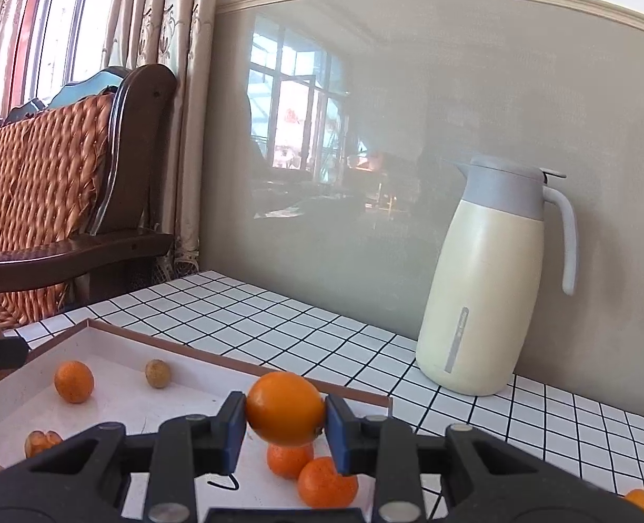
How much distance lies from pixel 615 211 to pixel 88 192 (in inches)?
33.51

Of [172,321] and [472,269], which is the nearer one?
[472,269]

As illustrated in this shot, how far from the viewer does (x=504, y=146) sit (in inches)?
19.36

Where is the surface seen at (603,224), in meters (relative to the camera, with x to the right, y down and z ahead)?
(0.385, -0.063, 0.435)

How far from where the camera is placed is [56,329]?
1.374 feet

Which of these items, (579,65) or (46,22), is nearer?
(579,65)

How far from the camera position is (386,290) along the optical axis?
609 millimetres

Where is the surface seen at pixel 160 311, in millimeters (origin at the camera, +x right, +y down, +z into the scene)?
(-232, 69, 530)

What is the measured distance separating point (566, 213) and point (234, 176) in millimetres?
570

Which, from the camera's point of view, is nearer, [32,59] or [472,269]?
[472,269]

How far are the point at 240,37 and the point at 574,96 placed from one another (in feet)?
1.94

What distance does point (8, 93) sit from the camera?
4.378 ft

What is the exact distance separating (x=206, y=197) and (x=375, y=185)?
0.36 m

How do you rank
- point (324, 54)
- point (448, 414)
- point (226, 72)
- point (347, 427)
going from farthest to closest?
1. point (226, 72)
2. point (324, 54)
3. point (448, 414)
4. point (347, 427)

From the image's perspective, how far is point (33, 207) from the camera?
0.72 m

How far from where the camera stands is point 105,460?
63 mm

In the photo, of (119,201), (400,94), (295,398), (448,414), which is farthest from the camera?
(119,201)

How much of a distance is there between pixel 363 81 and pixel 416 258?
29.1 cm

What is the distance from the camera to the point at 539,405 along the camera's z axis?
413 millimetres

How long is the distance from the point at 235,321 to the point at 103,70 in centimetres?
67.6

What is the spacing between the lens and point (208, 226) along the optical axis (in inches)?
30.51

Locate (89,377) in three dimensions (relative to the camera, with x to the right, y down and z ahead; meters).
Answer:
(-0.213, 0.102, 0.303)

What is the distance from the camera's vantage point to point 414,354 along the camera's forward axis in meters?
0.51
